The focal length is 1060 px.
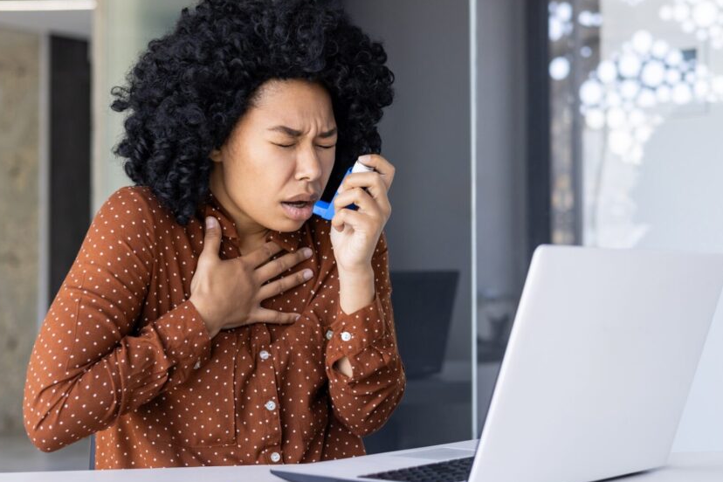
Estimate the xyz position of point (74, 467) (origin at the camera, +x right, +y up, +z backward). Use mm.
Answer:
(-1493, -1179, -5512)

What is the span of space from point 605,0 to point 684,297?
2.00 meters

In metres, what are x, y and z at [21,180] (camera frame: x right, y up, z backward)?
(-2.27, 0.40, -7.09)

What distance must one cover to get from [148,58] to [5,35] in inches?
224

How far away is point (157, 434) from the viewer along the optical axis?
154cm

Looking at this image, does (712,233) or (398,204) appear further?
(398,204)

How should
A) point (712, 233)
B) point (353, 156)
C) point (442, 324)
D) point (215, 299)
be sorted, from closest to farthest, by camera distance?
point (215, 299) < point (353, 156) < point (712, 233) < point (442, 324)

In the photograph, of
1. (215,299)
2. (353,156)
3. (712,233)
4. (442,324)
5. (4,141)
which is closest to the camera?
(215,299)

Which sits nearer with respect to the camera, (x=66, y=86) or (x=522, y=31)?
(x=522, y=31)

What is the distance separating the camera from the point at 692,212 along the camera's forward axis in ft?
8.85

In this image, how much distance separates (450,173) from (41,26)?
4.62 meters

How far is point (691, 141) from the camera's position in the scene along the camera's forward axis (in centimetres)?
272

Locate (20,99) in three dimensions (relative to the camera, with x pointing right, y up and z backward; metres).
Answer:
(-2.29, 0.95, -7.14)

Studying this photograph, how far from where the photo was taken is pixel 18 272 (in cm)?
709

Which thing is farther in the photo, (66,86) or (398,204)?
(66,86)

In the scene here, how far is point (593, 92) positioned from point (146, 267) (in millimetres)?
1765

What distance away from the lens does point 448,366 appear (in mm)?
3113

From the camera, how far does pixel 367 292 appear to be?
5.06 feet

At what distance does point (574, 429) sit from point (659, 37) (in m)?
2.03

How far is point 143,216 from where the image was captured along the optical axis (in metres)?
1.57

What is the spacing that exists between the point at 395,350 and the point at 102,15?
2.06 meters

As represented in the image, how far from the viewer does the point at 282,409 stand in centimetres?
160

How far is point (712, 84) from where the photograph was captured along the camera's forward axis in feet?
8.78
